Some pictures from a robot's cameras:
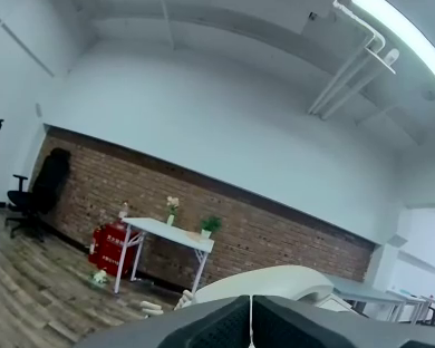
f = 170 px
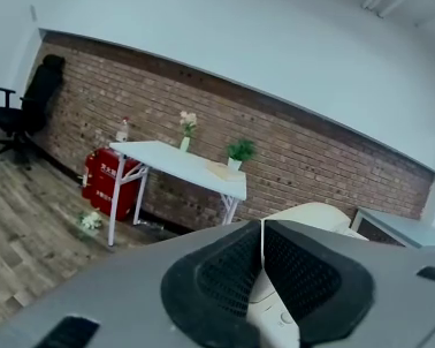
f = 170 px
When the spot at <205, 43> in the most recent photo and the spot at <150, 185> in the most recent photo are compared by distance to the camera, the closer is the spot at <205, 43> in the most recent photo.
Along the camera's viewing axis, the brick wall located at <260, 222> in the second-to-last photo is 1.90 meters out.
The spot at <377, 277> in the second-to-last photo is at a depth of 1.47 meters.
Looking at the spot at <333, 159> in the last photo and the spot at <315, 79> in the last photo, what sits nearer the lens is the spot at <315, 79> in the last photo.
